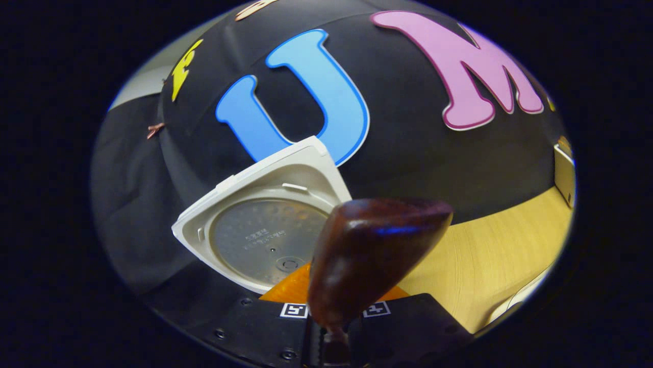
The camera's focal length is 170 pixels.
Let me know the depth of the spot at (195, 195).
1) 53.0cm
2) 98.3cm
1

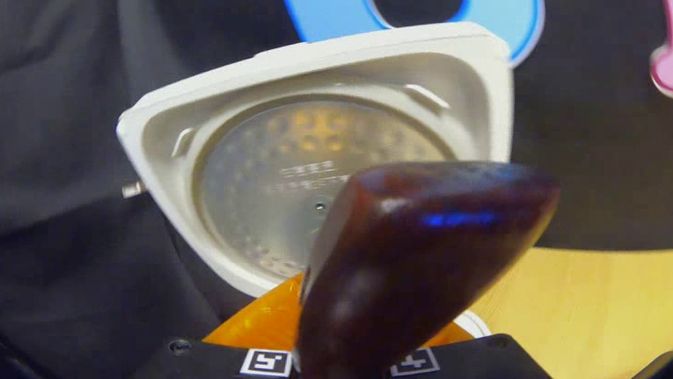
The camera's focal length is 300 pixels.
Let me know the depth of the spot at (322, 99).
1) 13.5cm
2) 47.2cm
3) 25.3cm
1

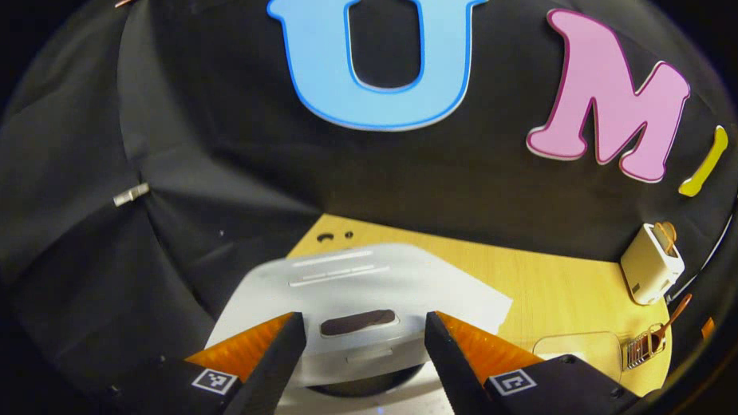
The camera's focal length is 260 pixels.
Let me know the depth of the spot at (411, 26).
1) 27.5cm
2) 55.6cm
1

